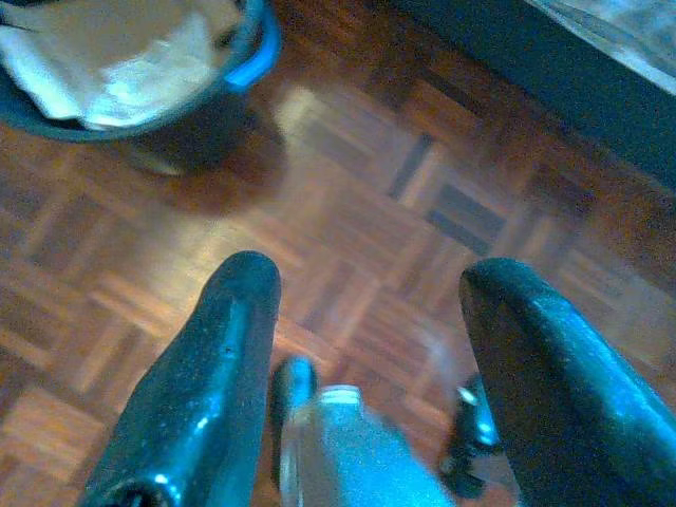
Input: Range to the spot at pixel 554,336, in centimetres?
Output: 6.6 cm
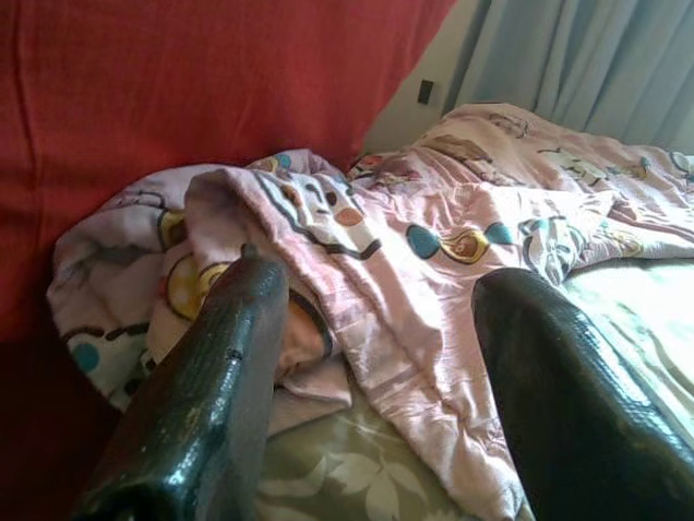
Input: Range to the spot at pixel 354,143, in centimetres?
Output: 86.4 cm
